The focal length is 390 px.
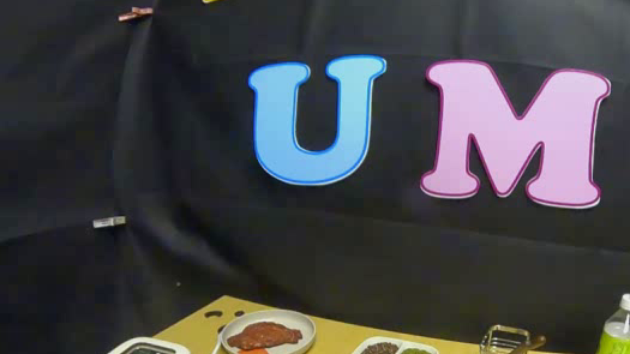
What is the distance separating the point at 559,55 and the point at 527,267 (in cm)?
47.8

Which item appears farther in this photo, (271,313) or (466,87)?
(271,313)

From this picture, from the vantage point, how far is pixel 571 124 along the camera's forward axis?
0.594 m

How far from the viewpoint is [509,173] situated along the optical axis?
65.5 centimetres

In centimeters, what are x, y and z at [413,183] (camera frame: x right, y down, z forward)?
(18.8, 1.2, 74.3)

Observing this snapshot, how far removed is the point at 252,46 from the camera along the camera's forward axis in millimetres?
910

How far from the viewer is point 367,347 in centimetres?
65.1

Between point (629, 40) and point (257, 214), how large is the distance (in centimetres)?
89.8

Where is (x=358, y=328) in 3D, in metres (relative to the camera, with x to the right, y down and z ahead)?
(0.077, 0.357, 0.759)

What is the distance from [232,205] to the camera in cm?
96.2

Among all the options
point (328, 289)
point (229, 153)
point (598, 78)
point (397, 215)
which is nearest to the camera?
point (598, 78)

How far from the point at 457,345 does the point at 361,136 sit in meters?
0.509

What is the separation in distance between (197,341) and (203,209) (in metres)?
0.392

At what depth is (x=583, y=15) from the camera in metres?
0.569

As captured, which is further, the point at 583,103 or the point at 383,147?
the point at 383,147

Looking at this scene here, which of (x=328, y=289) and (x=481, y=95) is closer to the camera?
(x=481, y=95)

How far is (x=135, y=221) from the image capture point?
1072 mm

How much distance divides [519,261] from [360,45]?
1.958 ft

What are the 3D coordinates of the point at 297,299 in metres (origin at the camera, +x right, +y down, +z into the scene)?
(-0.054, 0.326, 0.903)

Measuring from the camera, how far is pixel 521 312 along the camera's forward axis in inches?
25.83

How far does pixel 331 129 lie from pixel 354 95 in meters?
0.091

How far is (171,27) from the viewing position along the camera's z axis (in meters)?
1.057

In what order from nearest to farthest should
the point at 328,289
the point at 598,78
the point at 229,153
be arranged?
the point at 598,78, the point at 328,289, the point at 229,153
